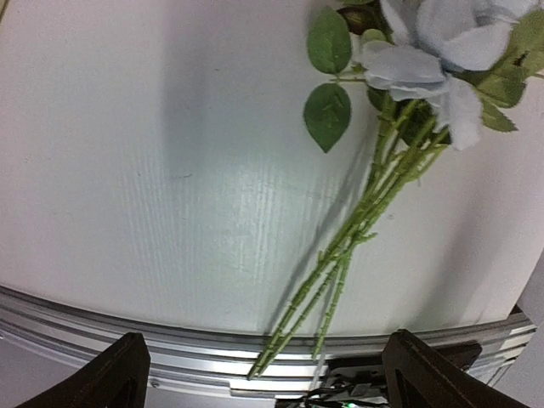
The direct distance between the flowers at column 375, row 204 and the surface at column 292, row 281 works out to 9.7 centimetres.
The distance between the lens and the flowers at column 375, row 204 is 17.2 centimetres.
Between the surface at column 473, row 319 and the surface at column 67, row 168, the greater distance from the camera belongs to the surface at column 473, row 319.
